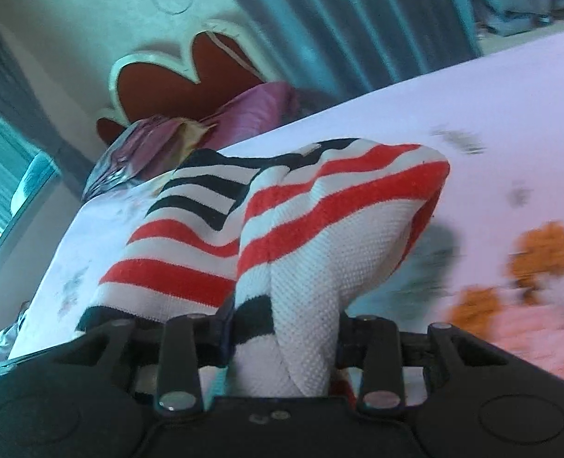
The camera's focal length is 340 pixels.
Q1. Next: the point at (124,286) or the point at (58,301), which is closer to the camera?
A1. The point at (124,286).

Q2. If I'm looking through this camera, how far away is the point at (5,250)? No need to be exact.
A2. 1.62 m.

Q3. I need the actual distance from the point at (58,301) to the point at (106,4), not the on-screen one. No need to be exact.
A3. 1.68 m.

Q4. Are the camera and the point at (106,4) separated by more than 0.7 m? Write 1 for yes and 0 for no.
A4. 1

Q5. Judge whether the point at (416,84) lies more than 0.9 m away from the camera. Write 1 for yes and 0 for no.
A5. 0

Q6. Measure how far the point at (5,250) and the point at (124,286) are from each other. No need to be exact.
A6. 2.20 m.

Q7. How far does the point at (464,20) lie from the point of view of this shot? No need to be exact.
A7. 1.00 m.

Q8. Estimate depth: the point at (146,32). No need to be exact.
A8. 1.55 m.

